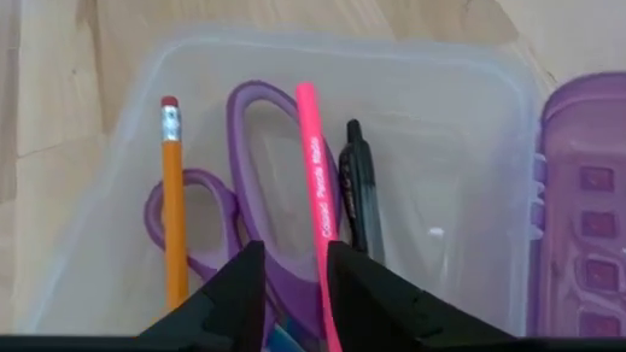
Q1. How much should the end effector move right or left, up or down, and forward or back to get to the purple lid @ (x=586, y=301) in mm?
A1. It needs 85 millimetres to the right, 15 millimetres down and 2 millimetres back.

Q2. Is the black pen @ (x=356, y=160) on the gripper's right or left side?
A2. Right, I think.

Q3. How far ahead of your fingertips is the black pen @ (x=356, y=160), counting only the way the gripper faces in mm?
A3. Approx. 44 millimetres.

